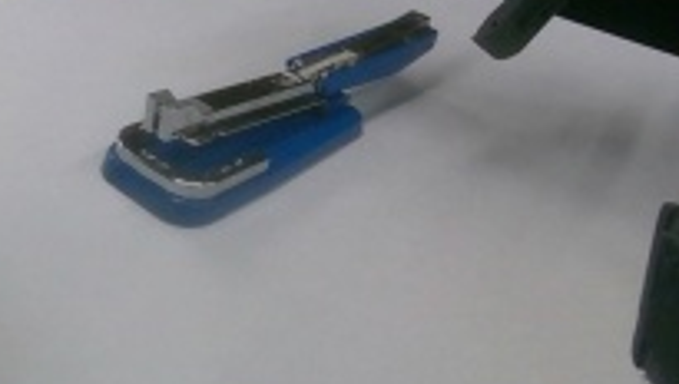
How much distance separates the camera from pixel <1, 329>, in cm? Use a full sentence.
From the lens, pixel <1, 329> is about 20.9cm away.
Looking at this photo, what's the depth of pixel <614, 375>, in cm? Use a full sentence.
The camera sees pixel <614, 375> at a depth of 26.7cm.
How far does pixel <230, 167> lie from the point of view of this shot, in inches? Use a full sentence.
Seen from the camera, pixel <230, 167> lies at a depth of 11.3in.
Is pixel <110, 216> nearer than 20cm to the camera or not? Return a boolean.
False
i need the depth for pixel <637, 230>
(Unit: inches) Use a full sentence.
Looking through the camera, pixel <637, 230> is about 14.1in away.
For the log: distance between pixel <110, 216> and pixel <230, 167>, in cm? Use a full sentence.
The real-world distance between pixel <110, 216> and pixel <230, 167> is approximately 5.1cm.
